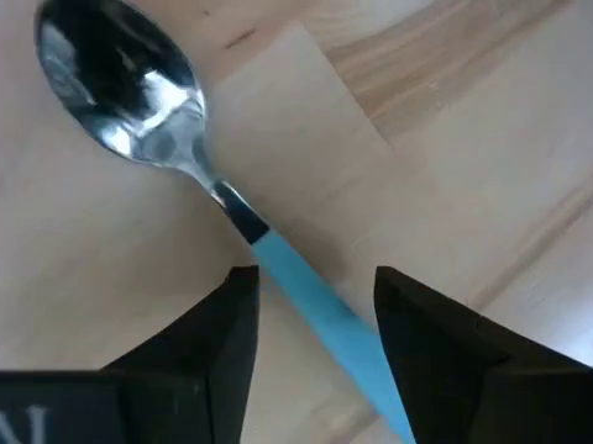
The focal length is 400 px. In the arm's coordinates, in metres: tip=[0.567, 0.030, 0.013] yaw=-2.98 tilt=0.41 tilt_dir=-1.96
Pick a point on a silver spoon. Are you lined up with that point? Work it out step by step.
Silver spoon: at (124, 84)
Where the gripper would land: (325, 285)
Offset right in the image ≈ -0.050 m
Offset up in the image ≈ 0.050 m
Image right, in the arm's axes = (cos(yaw), sin(yaw)) = (cos(-2.98), sin(-2.98)) = (-0.987, -0.161)
Image up, in the arm's axes = (-sin(yaw), cos(yaw)) = (0.161, -0.987)
Move = offset right × image right + offset up × image up = -0.050 × (-0.987, -0.161) + 0.050 × (0.161, -0.987) = (0.057, -0.041) m
Target = tip + move = (0.567, 0.030) + (0.057, -0.041) = (0.624, -0.011) m
Distance to move = √(0.057² + (-0.041)²) = 0.070 m
Lined up (within 0.02 m)? 0.070 ≥ 0.02, so no
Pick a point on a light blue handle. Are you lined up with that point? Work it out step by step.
Light blue handle: at (349, 338)
Where the gripper would land: (325, 285)
Offset right in the image ≈ 0.008 m
Offset up in the image ≈ -0.015 m
Image right, in the arm's axes = (cos(yaw), sin(yaw)) = (cos(-2.98), sin(-2.98)) = (-0.987, -0.161)
Image up, in the arm's axes = (-sin(yaw), cos(yaw)) = (0.161, -0.987)
Move = offset right × image right + offset up × image up = 0.008 × (-0.987, -0.161) + (-0.015) × (0.161, -0.987) = (-0.010, 0.014) m
Target = tip + move = (0.567, 0.030) + (-0.010, 0.014) = (0.557, 0.044) m
Distance to move = √((-0.010)² + 0.014²) = 0.017 m
Lined up (within 0.02 m)? 0.017 < 0.02, so yes
